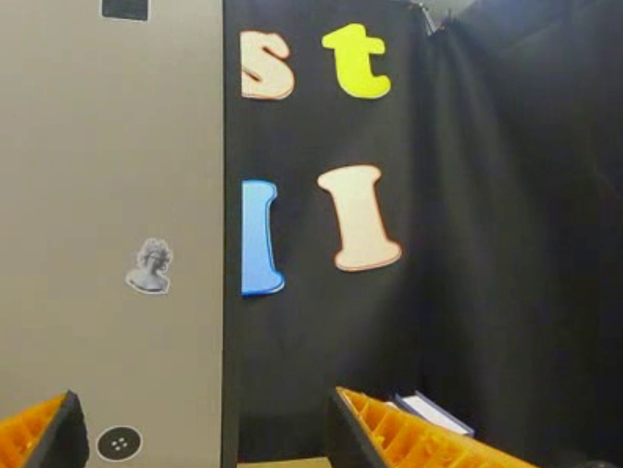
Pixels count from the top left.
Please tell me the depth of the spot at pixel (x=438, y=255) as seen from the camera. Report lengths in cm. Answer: 44.1 cm
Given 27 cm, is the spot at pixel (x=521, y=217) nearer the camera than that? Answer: No
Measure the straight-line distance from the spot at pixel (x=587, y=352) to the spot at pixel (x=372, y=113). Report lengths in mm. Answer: 318 mm
